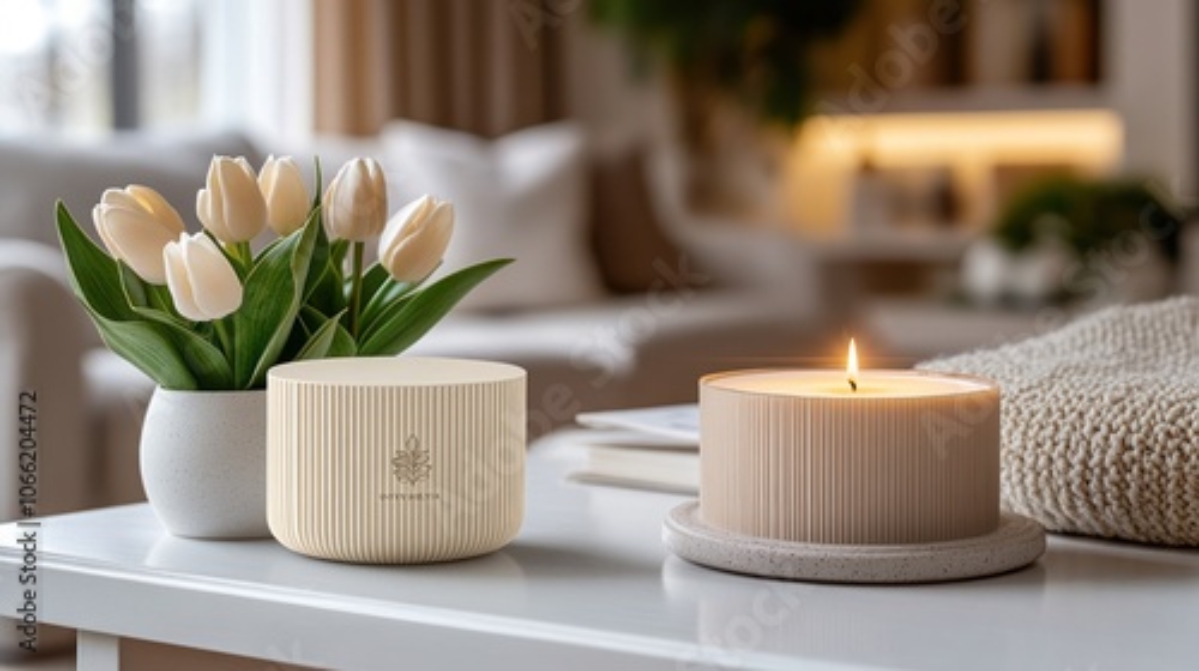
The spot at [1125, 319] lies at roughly 5.4 feet from the camera.
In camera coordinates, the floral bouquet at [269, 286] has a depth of 4.9 feet.
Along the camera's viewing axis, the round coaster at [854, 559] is 4.4 feet out.
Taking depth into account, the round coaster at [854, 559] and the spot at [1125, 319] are 1.2 feet apart.
